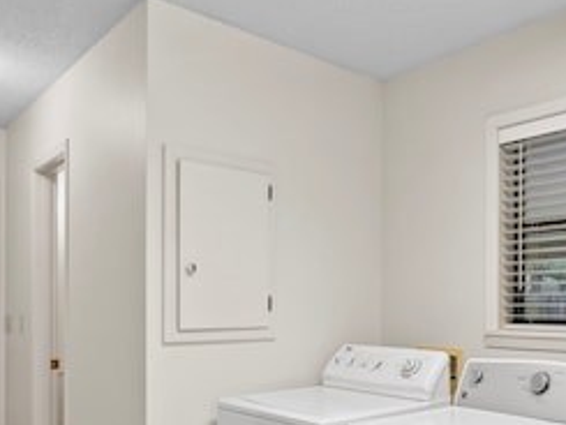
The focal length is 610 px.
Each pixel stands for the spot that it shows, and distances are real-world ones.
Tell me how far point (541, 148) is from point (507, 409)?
1136 millimetres

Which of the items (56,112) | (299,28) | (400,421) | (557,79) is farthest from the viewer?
(56,112)

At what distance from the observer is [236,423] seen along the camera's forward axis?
7.79 ft

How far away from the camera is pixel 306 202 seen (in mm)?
2983

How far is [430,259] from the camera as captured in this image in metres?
2.87

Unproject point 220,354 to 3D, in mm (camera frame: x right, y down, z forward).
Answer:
(-246, 607, 2628)

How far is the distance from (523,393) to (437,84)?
5.30ft

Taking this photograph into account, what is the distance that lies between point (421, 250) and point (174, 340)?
1218 millimetres

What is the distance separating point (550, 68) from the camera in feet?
7.93

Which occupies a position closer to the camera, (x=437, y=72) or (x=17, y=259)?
(x=437, y=72)

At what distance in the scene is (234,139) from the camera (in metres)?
2.80

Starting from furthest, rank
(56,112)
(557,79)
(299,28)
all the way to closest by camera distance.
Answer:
(56,112)
(299,28)
(557,79)

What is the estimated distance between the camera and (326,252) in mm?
3014

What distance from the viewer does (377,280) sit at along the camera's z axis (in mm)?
3164

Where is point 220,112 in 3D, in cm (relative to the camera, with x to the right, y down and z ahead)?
(-22, -40, 278)

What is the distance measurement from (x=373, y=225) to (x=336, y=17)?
1.02m

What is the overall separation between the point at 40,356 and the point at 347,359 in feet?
6.75

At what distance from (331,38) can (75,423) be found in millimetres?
2193

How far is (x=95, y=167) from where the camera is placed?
3.10 m

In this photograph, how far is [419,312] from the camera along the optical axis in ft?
9.48

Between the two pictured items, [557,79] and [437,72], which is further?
[437,72]

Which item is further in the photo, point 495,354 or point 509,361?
point 495,354

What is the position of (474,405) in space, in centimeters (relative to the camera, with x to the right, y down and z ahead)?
(71, 72, 210)
